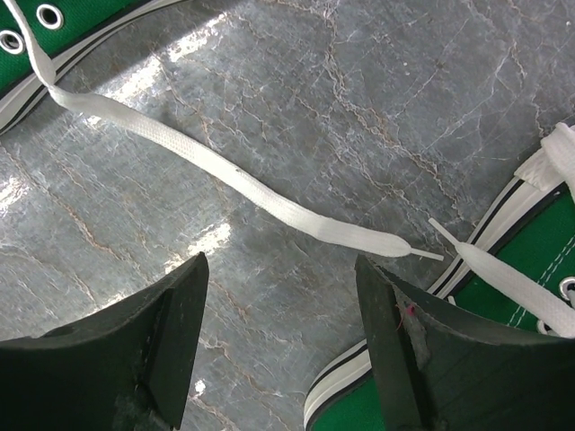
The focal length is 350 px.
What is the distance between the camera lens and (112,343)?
0.068m

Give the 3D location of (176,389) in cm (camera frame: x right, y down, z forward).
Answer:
(-3.4, 5.3, 10.7)

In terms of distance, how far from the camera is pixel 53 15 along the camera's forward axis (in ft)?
0.410

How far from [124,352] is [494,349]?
0.225ft

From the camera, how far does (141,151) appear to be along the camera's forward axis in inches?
6.83

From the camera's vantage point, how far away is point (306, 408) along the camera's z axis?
192 millimetres

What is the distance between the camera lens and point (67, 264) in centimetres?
19.4

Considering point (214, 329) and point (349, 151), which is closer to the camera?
point (349, 151)

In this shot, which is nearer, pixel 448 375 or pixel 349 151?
pixel 448 375

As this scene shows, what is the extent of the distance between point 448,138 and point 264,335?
141 mm

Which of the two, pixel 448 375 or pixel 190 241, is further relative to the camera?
pixel 190 241

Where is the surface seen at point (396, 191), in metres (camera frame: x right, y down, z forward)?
(0.054, -0.012, 0.172)

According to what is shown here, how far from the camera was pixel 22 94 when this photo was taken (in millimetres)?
151

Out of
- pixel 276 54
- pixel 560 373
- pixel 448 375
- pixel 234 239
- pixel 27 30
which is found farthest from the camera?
pixel 234 239

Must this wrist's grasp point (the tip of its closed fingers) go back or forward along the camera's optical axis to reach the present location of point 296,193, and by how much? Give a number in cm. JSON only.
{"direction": "forward", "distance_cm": 2.6}

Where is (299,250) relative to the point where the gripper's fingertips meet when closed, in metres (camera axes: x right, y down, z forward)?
(0.009, -0.003, 0.035)

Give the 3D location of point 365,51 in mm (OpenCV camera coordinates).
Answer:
(35, -73, 155)

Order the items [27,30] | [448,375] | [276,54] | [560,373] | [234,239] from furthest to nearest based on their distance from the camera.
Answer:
[234,239]
[276,54]
[27,30]
[448,375]
[560,373]

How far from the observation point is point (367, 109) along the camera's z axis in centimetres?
16.2

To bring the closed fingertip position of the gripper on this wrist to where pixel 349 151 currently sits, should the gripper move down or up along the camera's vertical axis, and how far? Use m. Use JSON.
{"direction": "up", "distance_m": 0.052}

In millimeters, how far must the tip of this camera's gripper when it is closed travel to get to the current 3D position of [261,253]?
38

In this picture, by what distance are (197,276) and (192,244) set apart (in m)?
0.058

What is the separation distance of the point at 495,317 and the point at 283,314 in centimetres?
10.3

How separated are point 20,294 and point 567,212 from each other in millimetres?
276

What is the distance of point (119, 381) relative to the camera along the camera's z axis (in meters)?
0.070

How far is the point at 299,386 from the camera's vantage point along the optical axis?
20.9 centimetres

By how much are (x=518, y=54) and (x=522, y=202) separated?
6.5 centimetres
